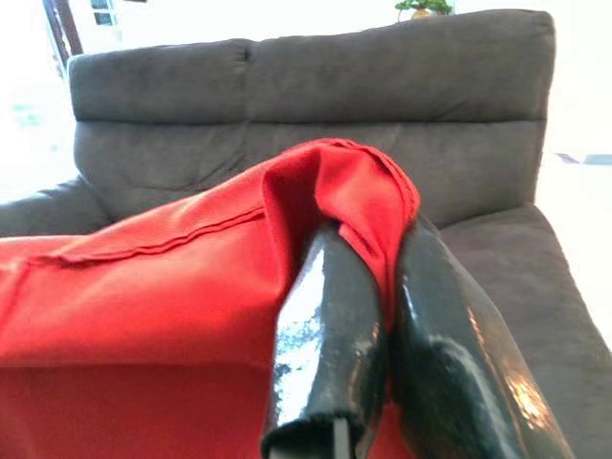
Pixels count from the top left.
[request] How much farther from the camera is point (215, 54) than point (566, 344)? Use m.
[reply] approximately 0.521 meters
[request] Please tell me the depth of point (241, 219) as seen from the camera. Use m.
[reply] approximately 0.091 meters
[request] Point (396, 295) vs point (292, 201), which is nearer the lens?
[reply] point (396, 295)
